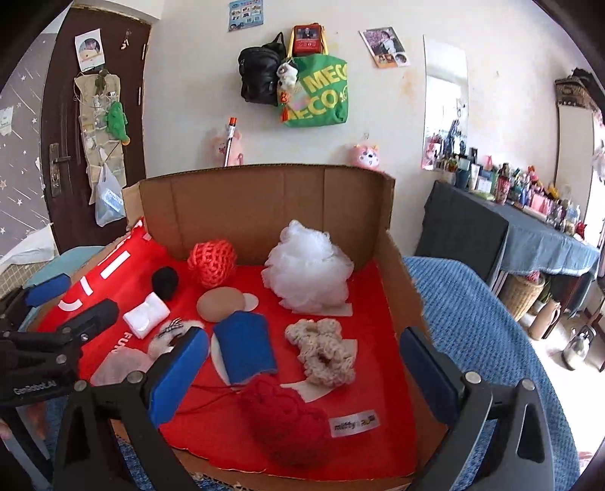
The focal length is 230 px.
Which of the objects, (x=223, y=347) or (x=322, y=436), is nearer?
(x=322, y=436)

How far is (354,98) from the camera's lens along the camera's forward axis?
960 millimetres

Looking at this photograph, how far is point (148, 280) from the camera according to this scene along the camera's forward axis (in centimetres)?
27.3

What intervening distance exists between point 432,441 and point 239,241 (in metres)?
0.301

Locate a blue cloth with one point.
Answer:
(529, 234)

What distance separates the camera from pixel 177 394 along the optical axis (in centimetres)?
7.0

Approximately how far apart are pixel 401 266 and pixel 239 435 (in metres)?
0.182

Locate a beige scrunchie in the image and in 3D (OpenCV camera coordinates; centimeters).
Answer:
(321, 351), at (1.4, 6.9, 16.9)

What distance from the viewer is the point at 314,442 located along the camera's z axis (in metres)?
0.103

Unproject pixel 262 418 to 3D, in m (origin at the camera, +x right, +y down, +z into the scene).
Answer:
(-0.025, 0.095, 0.117)

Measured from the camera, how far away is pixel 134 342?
185 mm

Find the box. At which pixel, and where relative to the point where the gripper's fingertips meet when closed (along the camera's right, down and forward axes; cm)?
[265,204], offset (-4.8, -10.8, 14.9)

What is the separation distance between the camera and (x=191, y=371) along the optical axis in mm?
85

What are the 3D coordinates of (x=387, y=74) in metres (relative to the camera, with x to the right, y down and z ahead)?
(0.443, -0.992, 0.867)

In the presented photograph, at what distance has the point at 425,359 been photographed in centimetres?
7.8

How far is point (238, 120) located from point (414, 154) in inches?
38.69

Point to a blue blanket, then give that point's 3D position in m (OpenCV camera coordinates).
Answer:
(473, 321), at (0.204, 0.071, 0.217)

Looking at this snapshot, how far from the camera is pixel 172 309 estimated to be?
0.773 feet

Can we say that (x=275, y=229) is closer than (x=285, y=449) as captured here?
No

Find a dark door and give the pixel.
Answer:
[68,132]

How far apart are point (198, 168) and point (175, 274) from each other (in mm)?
1218

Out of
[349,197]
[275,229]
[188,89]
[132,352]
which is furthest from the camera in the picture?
[188,89]

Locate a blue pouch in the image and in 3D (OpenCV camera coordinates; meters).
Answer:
(246, 346), at (-0.048, 0.071, 0.183)
